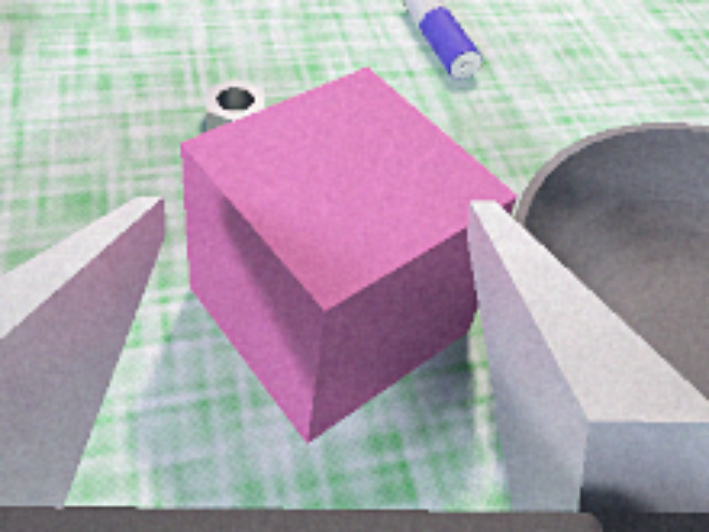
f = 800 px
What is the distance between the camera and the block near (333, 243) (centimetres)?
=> 17.1 cm
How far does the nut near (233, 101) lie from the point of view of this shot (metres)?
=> 0.273 m
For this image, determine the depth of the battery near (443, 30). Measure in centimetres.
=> 29.7 cm
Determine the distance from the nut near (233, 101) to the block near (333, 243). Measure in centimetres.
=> 12.1 cm
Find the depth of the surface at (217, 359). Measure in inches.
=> 8.5 in
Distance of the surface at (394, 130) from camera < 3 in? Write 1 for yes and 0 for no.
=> 0
